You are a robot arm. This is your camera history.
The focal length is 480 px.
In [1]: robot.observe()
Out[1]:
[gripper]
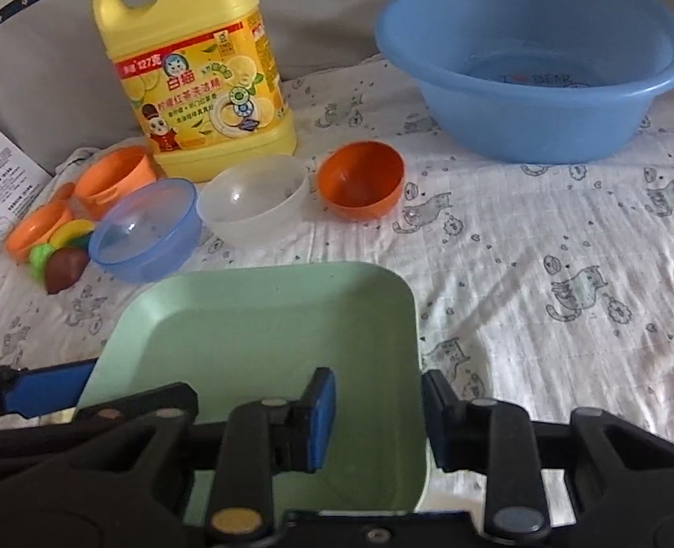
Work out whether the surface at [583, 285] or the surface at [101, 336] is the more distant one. surface at [101, 336]
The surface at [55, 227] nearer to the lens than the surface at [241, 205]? No
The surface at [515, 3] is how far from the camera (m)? 0.42
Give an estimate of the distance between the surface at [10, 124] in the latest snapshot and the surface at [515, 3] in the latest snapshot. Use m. 0.77
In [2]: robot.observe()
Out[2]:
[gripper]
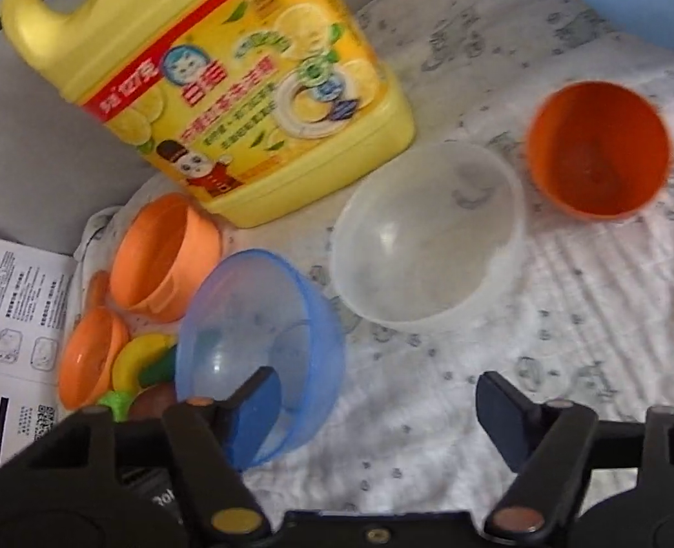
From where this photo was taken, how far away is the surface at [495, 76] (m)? 0.26
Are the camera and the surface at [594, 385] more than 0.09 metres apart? Yes
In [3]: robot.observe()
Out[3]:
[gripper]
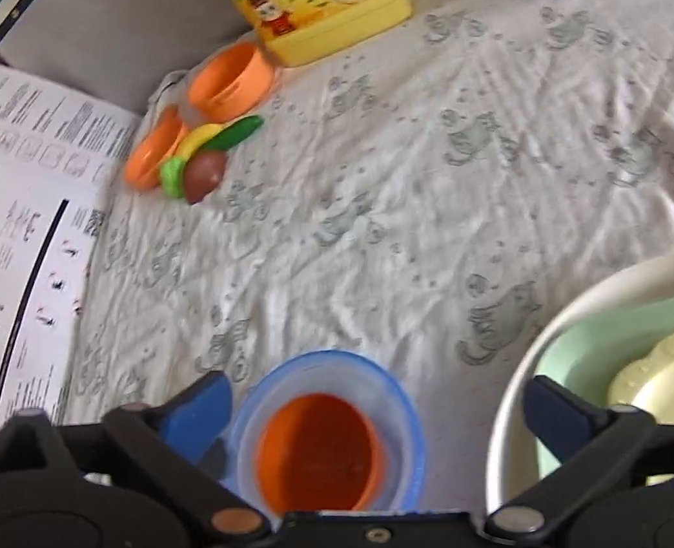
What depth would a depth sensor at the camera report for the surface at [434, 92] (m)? 0.34
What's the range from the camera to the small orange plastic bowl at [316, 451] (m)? 0.22
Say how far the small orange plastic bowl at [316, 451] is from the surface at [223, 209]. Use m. 0.25
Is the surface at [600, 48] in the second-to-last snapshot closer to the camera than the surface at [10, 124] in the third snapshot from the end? Yes
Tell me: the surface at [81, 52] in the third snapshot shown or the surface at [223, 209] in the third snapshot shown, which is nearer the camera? surface at [223, 209] in the third snapshot shown
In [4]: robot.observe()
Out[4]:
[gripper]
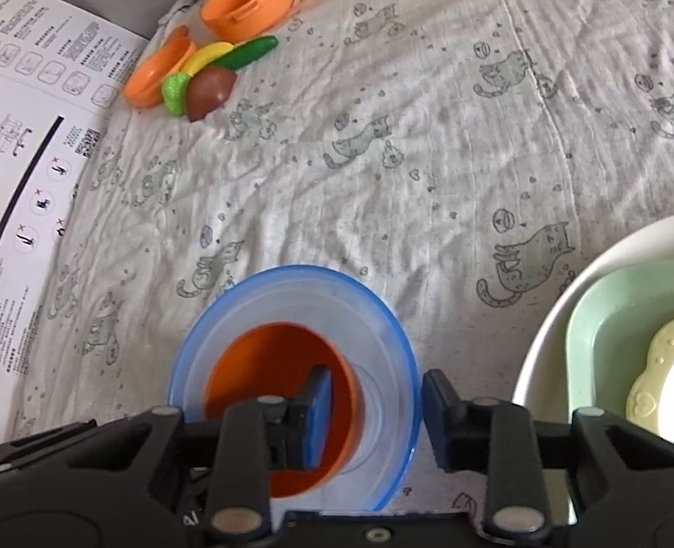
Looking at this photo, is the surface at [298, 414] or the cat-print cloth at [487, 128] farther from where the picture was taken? cat-print cloth at [487, 128]
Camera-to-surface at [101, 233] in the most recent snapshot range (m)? 0.39
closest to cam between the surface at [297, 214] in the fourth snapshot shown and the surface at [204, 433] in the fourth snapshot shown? surface at [204, 433] in the fourth snapshot shown
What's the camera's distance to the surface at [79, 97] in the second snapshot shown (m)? 0.22
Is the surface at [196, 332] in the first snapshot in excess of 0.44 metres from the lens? No
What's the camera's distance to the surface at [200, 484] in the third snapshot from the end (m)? 0.07
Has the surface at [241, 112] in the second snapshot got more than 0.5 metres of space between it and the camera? No
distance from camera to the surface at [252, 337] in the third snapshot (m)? 0.32
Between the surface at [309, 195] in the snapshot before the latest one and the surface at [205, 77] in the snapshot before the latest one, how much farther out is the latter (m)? 0.14
